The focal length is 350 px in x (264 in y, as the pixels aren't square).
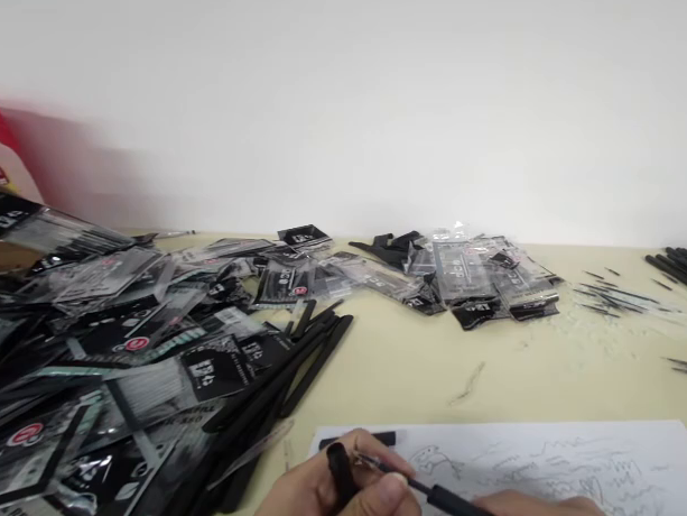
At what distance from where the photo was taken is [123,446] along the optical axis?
0.338 metres

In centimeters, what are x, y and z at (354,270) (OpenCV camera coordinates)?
(2.0, 2.1, 53.0)

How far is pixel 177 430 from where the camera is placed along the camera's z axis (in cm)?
35.6

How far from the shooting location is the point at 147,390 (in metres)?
0.371

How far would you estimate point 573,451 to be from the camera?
0.268 metres

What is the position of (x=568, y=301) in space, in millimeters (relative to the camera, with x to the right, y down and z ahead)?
(287, 81, 416)

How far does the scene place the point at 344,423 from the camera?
13.26 inches

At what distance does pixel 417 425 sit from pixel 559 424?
0.117 m

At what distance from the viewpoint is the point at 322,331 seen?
1.400ft

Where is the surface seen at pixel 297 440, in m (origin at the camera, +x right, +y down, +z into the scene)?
(-0.026, 0.180, 0.330)

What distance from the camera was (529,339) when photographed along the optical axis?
14.76 inches

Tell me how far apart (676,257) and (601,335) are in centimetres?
28.5

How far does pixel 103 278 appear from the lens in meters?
0.450

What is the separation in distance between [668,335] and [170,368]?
0.500 meters

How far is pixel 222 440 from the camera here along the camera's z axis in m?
0.328

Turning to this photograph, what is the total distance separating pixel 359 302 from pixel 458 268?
0.450 ft
